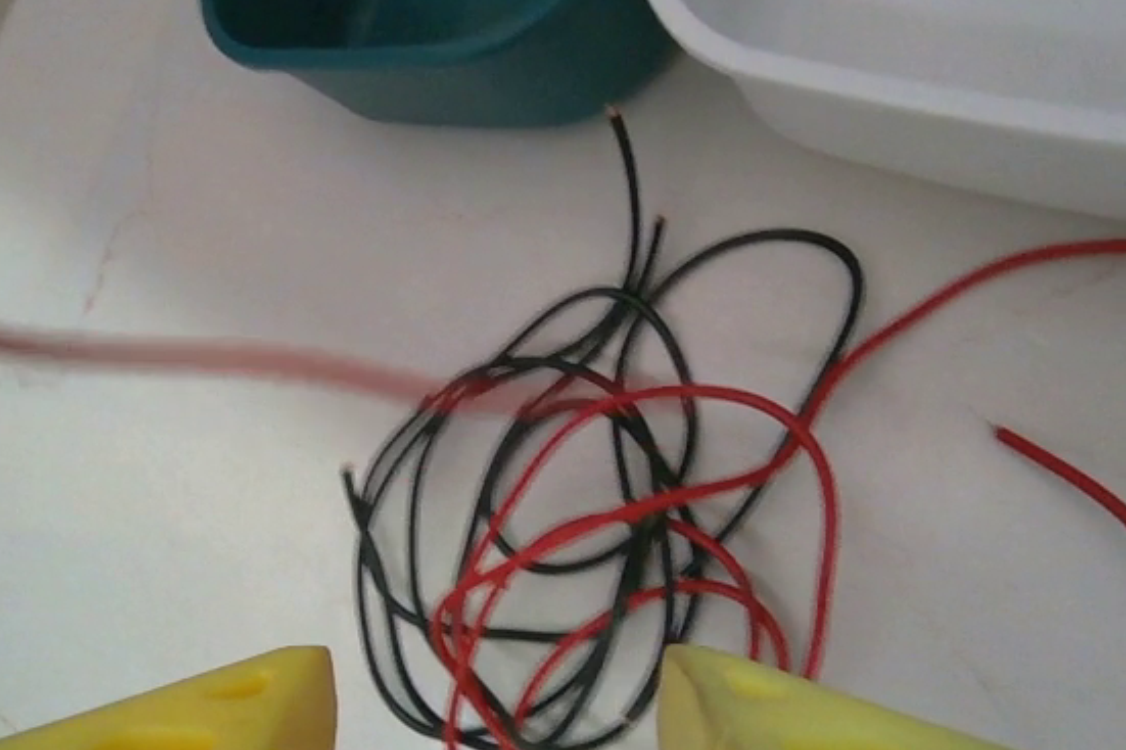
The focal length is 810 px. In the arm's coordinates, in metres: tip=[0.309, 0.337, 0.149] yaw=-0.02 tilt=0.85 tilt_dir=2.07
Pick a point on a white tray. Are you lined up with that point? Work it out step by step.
White tray: pixel (961, 48)
Where the gripper would land, going straight down: (744, 641)
Error right in the image ≈ 0.066 m
Error up in the image ≈ 0.147 m
Image right, in the arm's axes = (cos(yaw), sin(yaw)) = (cos(-0.02), sin(-0.02)) = (1.000, -0.020)
Image up, in the arm's axes = (-sin(yaw), cos(yaw)) = (0.020, 1.000)
Move = error right * image right + error up * image up = 0.066 * (1.000, -0.020) + 0.147 * (0.020, 1.000) = (0.069, 0.146) m
Goal = tip + move = (0.309, 0.337) + (0.069, 0.146) = (0.378, 0.483) m
Distance to move = sqrt(0.069^2 + 0.146^2) = 0.161 m
Lined up (within 0.02 m)? 0.161 >= 0.02, so no
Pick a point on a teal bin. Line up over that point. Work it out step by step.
Teal bin: pixel (424, 17)
Where the gripper would land, going straight down: (744, 641)
Error right in the image ≈ -0.099 m
Error up in the image ≈ 0.220 m
Image right, in the arm's axes = (cos(yaw), sin(yaw)) = (cos(-0.02), sin(-0.02)) = (1.000, -0.020)
Image up, in the arm's axes = (-sin(yaw), cos(yaw)) = (0.020, 1.000)
Move = error right * image right + error up * image up = -0.099 * (1.000, -0.020) + 0.220 * (0.020, 1.000) = (-0.095, 0.222) m
Goal = tip + move = (0.309, 0.337) + (-0.095, 0.222) = (0.214, 0.559) m
Distance to move = sqrt((-0.095)^2 + 0.222^2) = 0.241 m
Lined up before moving (within 0.02 m)? 0.241 >= 0.02, so no
